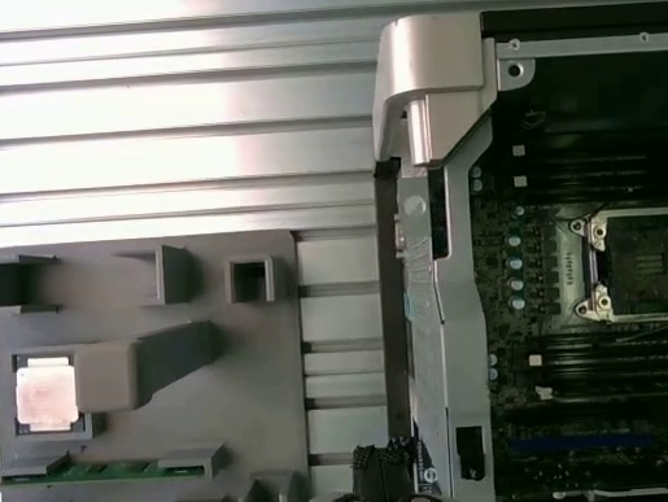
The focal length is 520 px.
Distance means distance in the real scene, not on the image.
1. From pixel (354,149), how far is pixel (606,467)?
25.7 centimeters.
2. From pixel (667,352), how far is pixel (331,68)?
30.1 centimeters.
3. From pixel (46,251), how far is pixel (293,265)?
17.9 centimeters.
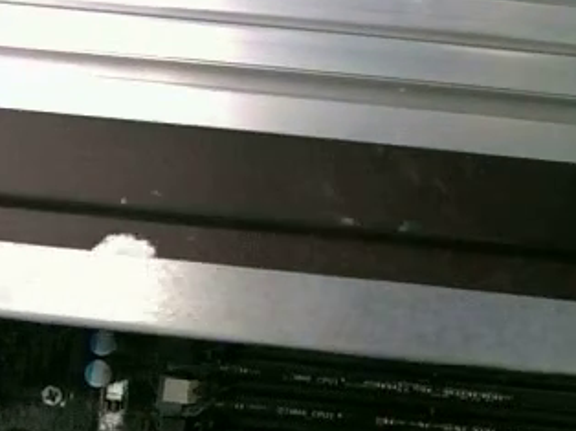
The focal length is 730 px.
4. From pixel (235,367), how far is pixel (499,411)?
7.8 centimeters.
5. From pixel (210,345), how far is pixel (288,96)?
8.9 centimeters.
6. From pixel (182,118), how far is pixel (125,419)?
9.7 centimeters.
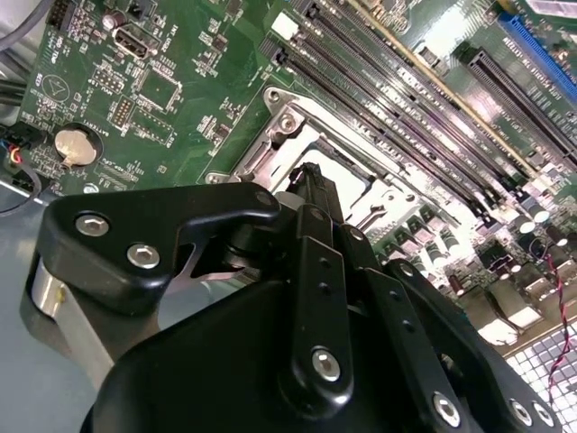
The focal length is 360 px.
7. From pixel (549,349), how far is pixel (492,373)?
17.1 centimeters.
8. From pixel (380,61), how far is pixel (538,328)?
19.2 centimeters.
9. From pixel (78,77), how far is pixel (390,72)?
14.5 centimeters.
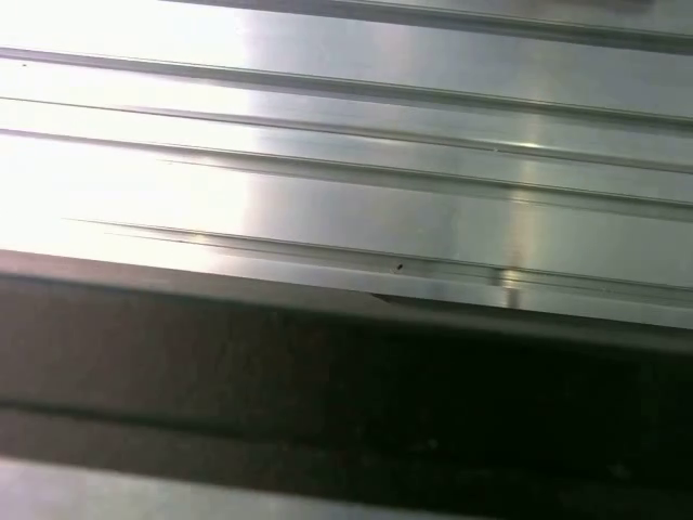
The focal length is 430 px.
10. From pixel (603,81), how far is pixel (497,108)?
5.1 centimeters.
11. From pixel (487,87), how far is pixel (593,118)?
5.3 centimeters.
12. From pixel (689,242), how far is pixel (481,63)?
12.9 centimeters.
